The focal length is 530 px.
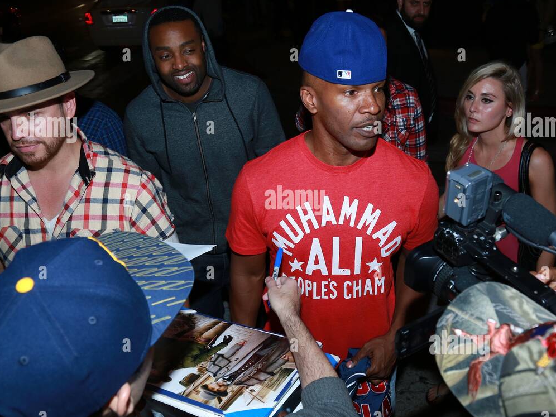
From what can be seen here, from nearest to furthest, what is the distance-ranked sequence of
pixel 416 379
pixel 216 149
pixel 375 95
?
pixel 375 95 < pixel 216 149 < pixel 416 379

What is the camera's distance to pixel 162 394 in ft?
6.19

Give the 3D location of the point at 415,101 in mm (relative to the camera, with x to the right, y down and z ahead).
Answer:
(978, -759, 3786)

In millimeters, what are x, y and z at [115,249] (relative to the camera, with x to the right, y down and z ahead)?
(-597, 152, 1967)

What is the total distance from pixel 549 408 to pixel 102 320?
1063mm

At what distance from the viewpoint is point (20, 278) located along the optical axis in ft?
4.56

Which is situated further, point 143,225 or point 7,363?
point 143,225

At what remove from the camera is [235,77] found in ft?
11.3

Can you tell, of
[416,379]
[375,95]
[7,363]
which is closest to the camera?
[7,363]

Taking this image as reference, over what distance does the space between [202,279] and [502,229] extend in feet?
6.96

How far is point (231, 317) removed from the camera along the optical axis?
9.11ft

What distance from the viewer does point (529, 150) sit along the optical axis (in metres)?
3.13

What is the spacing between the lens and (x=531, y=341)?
1.17m

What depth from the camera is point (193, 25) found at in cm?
336

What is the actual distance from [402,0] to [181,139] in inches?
115

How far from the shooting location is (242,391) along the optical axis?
6.12 ft

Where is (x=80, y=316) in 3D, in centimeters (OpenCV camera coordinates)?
(-50, 27, 134)

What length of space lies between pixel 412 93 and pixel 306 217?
1853 mm

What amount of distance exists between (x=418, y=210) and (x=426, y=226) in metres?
0.11

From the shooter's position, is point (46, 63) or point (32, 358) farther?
point (46, 63)

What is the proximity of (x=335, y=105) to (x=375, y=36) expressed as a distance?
0.36 m

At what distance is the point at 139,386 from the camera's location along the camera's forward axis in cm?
154

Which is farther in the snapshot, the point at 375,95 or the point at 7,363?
the point at 375,95
